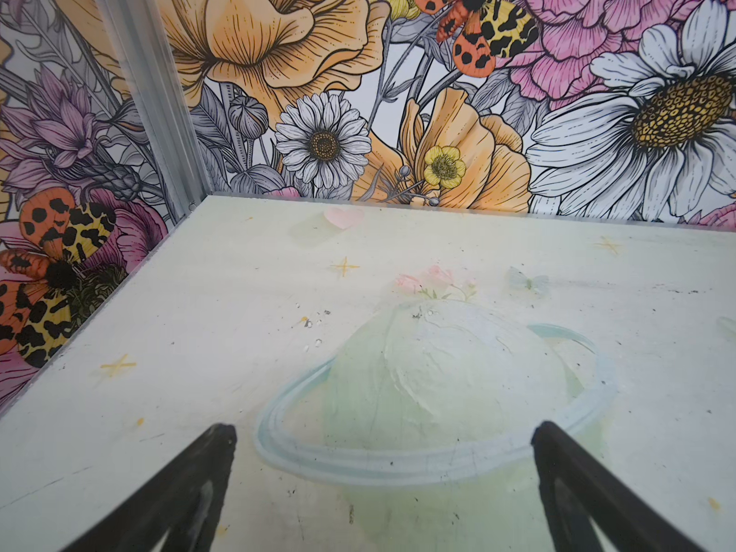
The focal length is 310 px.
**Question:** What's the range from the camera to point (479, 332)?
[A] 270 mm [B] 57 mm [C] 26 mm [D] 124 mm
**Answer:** [A] 270 mm

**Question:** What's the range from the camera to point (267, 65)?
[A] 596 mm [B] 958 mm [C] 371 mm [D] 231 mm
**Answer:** [C] 371 mm

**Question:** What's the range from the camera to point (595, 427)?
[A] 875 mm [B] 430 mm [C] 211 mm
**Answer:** [C] 211 mm

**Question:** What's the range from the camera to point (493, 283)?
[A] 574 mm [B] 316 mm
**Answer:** [B] 316 mm

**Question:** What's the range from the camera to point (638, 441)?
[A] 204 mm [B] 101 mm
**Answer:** [A] 204 mm

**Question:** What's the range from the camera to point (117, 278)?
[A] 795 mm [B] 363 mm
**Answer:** [B] 363 mm

